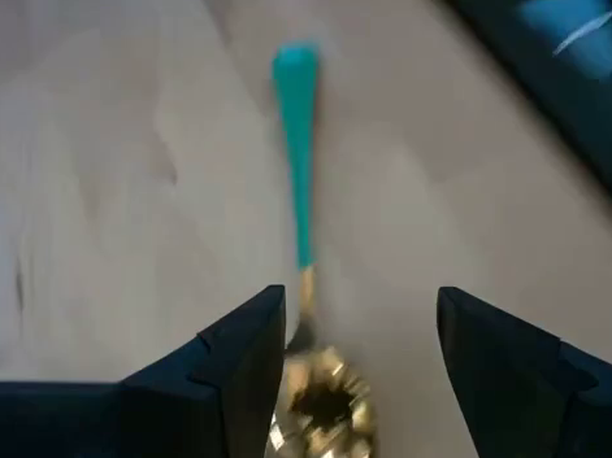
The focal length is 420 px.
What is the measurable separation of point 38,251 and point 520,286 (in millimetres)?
216

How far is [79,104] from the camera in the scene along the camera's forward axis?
0.23 meters

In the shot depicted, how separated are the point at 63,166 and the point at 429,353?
0.648 feet

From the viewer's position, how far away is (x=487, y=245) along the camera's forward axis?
164 millimetres

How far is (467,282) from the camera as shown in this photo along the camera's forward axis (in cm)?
16.1

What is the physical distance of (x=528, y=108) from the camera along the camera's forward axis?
177mm

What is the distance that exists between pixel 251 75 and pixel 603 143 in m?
0.16

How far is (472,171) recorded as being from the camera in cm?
17.4

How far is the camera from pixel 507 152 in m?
0.17

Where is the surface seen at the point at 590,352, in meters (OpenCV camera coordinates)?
(0.101, 0.044, 0.146)

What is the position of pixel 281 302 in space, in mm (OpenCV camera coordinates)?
(-6, 17, 95)

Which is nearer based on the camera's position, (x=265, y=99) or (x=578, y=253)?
(x=578, y=253)

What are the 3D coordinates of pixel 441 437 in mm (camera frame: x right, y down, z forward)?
(48, 75, 147)

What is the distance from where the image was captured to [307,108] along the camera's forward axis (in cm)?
19.3

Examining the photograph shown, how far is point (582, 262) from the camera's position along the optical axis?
15.5 centimetres

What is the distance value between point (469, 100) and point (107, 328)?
7.42 inches

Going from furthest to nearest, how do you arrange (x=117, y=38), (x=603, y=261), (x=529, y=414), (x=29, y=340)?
(x=117, y=38) > (x=29, y=340) > (x=603, y=261) > (x=529, y=414)

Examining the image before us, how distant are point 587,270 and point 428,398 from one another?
0.08 meters

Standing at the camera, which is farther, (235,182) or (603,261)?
(235,182)

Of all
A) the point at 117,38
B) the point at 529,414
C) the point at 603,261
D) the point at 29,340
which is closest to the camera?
the point at 529,414

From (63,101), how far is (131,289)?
4.65 inches

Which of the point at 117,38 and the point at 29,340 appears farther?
the point at 117,38

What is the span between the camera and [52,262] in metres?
0.20
